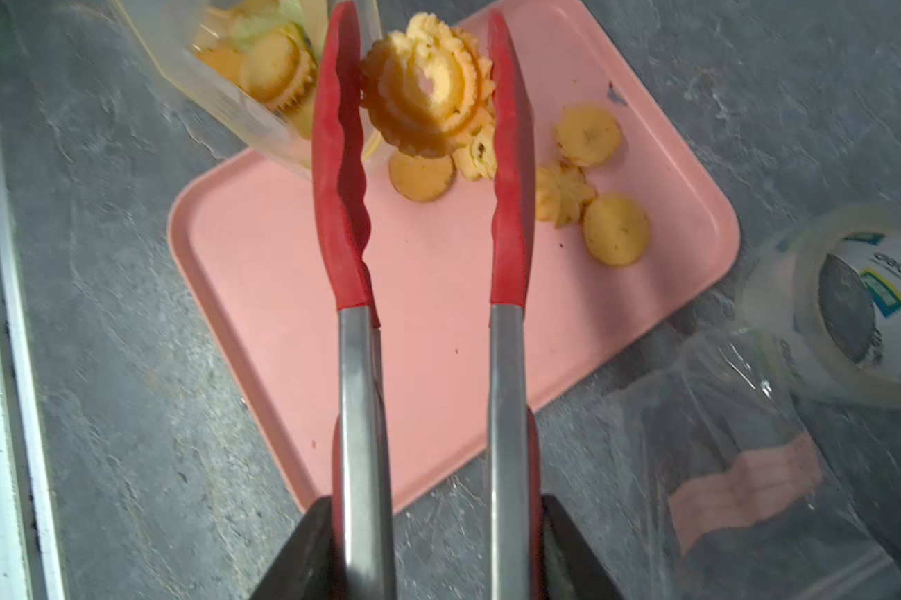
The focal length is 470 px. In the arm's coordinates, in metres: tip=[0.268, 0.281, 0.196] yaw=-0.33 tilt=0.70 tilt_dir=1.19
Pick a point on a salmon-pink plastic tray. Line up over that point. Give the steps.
Salmon-pink plastic tray: pixel (431, 328)
Going straight down, the gripper lands at: (425, 438)
Error right in the image ≈ 0.003 m
Error up in the image ≈ 0.060 m
Image right, in the arm's axes = (cos(yaw), sin(yaw)) = (cos(-0.33), sin(-0.33)) = (0.946, -0.324)
Image up, in the arm's axes = (-sin(yaw), cos(yaw)) = (0.324, 0.946)
Move = error right × image right + error up × image up = 0.003 × (0.946, -0.324) + 0.060 × (0.324, 0.946) = (0.022, 0.056) m
New position = tip + move = (0.268, 0.281) + (0.022, 0.056) = (0.290, 0.337) m
Length of the move = √(0.022² + 0.056²) = 0.060 m
Lined up before moving (within 0.02 m)? 0.060 ≥ 0.02, so no
